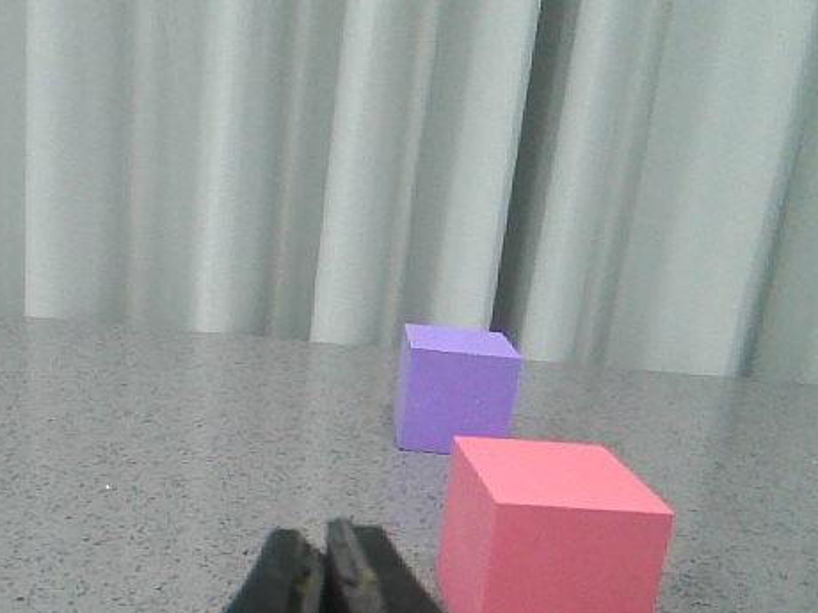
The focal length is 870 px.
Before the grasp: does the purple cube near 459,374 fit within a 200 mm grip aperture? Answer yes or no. Yes
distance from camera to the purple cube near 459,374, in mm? Close to 475 mm.
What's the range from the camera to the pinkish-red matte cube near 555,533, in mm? 284 mm.
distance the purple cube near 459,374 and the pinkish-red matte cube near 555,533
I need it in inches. Around 7.8 in.
